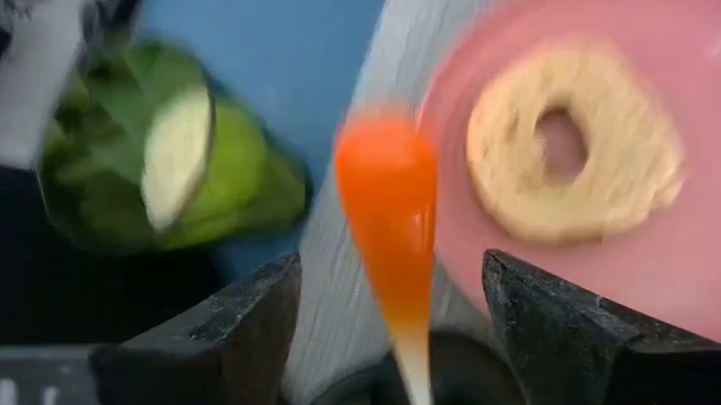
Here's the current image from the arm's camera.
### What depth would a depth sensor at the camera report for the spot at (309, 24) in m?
0.261

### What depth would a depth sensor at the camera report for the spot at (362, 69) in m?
0.243

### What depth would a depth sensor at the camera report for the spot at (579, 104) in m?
0.180

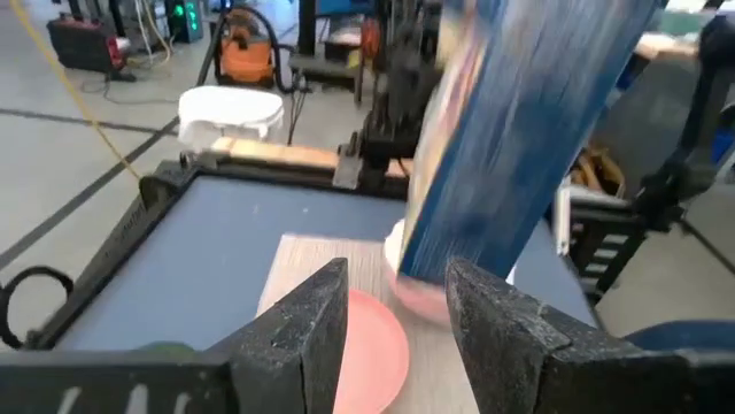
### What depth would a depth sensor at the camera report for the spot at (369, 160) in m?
0.785

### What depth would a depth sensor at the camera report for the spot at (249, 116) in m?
1.552

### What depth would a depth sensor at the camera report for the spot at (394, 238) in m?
0.545

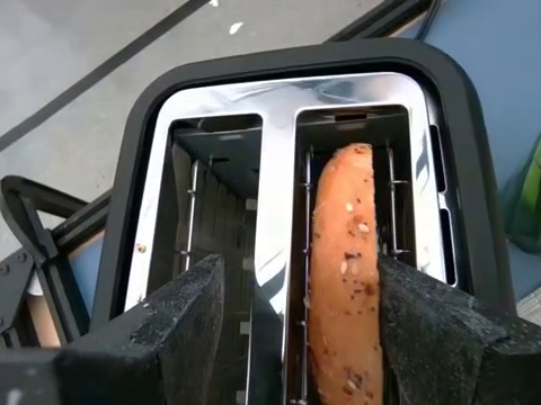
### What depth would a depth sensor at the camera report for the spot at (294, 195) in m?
0.108

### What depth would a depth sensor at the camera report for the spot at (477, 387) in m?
0.061

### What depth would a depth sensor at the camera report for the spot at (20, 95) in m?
1.628

